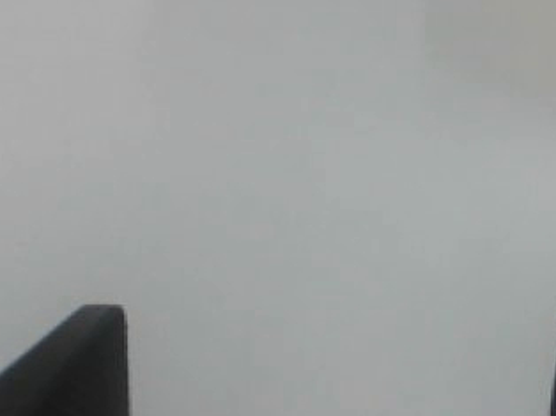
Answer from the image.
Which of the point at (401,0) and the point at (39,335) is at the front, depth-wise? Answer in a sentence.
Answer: In this photo, of the point at (401,0) and the point at (39,335), the one closer to the camera is the point at (39,335).
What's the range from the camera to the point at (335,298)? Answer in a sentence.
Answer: The point at (335,298) appears at a camera distance of 38.7 centimeters.
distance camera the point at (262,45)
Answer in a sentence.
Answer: Looking through the camera, the point at (262,45) is about 47.4 centimeters away.
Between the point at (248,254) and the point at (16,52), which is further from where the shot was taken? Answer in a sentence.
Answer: For the point at (16,52) versus the point at (248,254), the deeper object is the point at (16,52).
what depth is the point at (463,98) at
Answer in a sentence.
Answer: The point at (463,98) appears at a camera distance of 44.6 centimeters.
